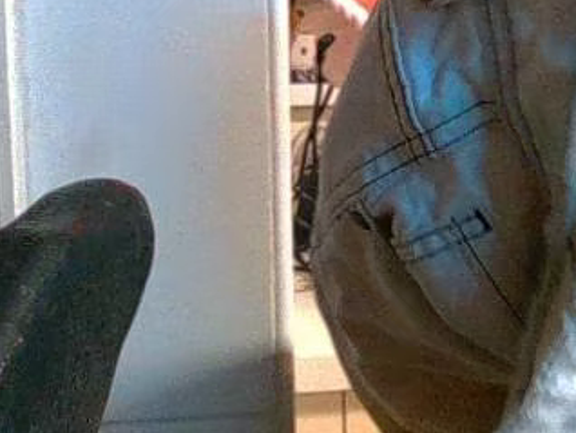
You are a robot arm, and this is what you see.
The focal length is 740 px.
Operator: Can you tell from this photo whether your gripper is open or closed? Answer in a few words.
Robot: Not for certain from this view.
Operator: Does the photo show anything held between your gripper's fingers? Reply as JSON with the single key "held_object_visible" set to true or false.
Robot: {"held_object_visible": false}
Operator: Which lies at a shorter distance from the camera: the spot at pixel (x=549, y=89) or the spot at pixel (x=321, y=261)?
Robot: the spot at pixel (x=549, y=89)
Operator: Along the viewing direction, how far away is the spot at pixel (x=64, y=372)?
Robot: about 2.9 in
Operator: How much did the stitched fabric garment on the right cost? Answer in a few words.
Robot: Can't tell from a photo.
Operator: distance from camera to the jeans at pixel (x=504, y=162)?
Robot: about 10.5 in
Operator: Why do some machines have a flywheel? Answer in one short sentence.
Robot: A flywheel stores rotational energy and helps keep the machine's speed steady.
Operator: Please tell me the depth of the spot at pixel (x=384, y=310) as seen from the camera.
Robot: about 13.0 in
